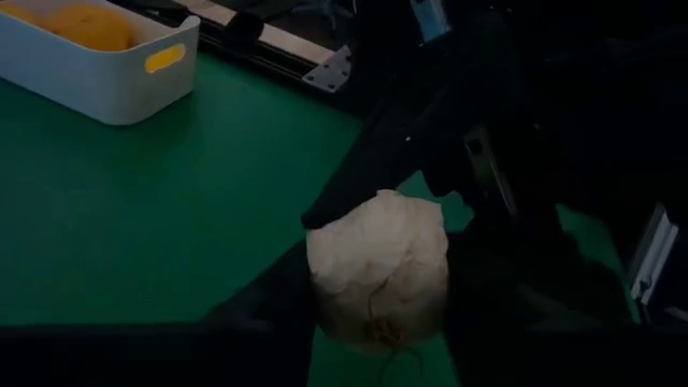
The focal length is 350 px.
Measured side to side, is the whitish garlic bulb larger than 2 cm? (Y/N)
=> Y
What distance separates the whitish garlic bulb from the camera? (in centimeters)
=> about 8.4 cm
